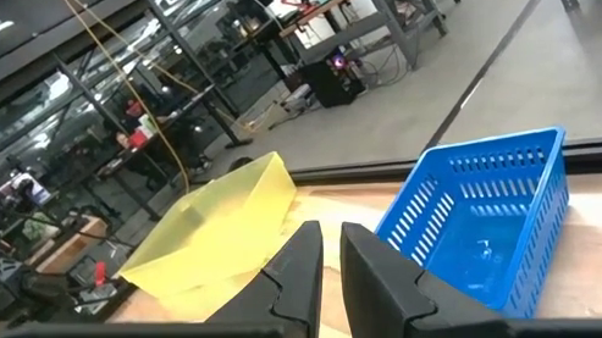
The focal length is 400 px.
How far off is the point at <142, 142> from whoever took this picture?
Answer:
4.11 m, roughly.
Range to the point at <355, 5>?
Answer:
That's 3.49 m.
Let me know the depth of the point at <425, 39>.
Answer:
The point at <425, 39> sits about 3.75 m away.
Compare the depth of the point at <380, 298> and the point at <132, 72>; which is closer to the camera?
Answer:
The point at <380, 298> is the nearer one.
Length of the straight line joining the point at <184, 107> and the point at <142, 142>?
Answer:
0.64 m
